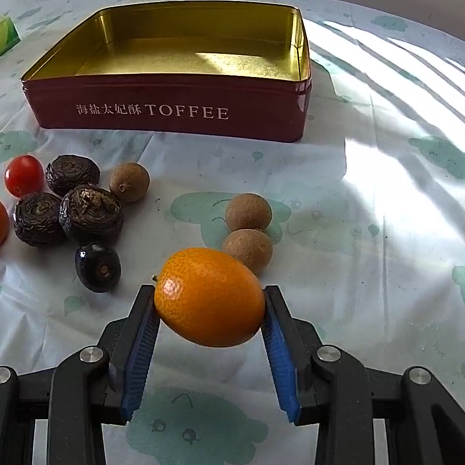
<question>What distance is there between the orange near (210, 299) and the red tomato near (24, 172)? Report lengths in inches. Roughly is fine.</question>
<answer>About 7 inches.</answer>
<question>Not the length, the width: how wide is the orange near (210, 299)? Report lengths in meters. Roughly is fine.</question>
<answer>About 0.04 meters.</answer>
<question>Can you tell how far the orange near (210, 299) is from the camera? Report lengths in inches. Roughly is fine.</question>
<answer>About 4 inches.</answer>
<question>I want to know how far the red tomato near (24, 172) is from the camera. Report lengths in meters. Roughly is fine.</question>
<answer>About 0.19 meters.</answer>
